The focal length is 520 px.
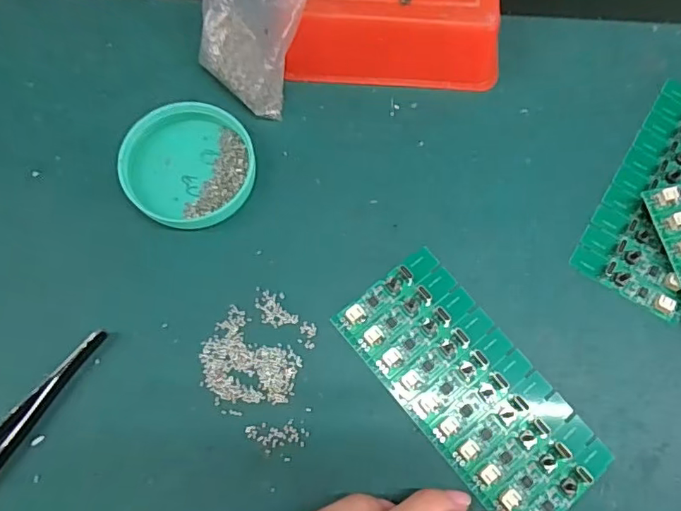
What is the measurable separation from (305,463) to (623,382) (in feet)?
0.532

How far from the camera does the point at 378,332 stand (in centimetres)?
25.6

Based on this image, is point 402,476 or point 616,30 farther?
point 616,30

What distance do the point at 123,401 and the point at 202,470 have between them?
0.165 ft

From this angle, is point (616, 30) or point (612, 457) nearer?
point (612, 457)

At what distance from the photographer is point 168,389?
254 millimetres

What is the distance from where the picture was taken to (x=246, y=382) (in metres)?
0.253

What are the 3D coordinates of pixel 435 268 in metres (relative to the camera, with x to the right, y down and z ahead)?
(0.050, 0.007, 0.271)

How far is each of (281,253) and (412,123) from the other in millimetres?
106

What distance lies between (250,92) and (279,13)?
0.053 metres

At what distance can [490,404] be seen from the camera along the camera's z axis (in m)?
0.246

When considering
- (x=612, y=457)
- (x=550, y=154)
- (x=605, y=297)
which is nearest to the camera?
(x=612, y=457)

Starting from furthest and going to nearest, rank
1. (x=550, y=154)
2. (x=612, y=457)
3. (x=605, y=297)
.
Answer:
(x=550, y=154), (x=605, y=297), (x=612, y=457)

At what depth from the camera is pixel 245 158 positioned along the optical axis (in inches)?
11.23

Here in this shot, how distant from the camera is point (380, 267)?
273 millimetres

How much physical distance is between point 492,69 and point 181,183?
7.32 inches

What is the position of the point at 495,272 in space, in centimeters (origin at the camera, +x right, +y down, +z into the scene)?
(8.2, 0.9, 27.0)

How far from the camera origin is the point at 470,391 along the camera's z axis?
24.9cm

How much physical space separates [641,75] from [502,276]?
0.155 m

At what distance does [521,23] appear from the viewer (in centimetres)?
31.9

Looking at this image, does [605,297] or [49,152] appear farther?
[49,152]

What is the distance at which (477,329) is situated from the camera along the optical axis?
0.850 ft

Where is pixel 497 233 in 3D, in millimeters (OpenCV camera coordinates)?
(85, -12, 278)
